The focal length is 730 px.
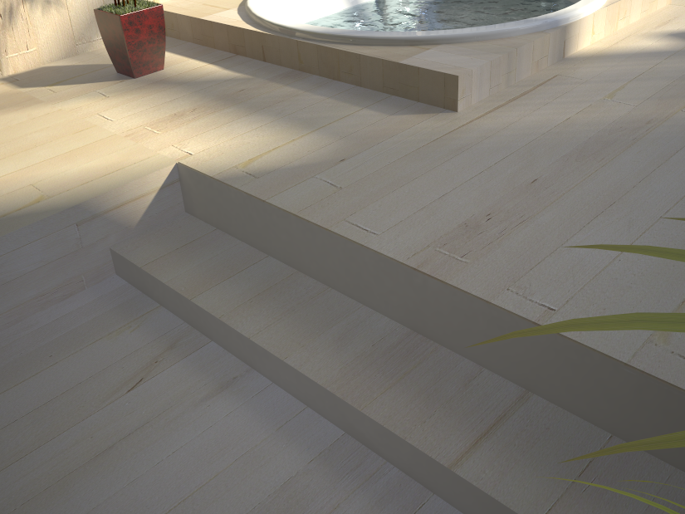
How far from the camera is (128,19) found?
275 cm

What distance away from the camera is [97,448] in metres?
1.60

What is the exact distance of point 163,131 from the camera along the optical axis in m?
2.41

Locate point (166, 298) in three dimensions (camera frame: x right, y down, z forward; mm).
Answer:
(-477, 112, 1986)

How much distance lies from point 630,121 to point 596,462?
1.24 metres

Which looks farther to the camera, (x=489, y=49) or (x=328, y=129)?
(x=489, y=49)

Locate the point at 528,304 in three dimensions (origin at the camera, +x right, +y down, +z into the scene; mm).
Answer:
(376, 95, 1516)

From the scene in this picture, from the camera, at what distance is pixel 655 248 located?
0.20 meters

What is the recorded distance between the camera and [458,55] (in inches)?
98.8

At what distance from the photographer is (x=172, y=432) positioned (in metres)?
1.63

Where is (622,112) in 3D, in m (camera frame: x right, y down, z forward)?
(0.88, -0.46, 2.32)

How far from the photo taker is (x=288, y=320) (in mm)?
1792

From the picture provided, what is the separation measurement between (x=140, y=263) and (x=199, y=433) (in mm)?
609

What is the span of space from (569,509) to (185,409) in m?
0.84

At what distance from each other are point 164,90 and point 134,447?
5.19 feet

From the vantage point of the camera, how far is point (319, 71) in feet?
9.11

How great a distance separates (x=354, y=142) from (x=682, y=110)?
1029 millimetres

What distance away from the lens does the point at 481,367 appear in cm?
162

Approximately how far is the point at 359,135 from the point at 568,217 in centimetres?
75

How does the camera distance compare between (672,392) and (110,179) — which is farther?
(110,179)

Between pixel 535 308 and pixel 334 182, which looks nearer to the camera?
pixel 535 308

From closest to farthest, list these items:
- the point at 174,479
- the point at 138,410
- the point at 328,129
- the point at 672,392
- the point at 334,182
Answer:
the point at 672,392, the point at 174,479, the point at 138,410, the point at 334,182, the point at 328,129

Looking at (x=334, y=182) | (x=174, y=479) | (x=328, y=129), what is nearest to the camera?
(x=174, y=479)
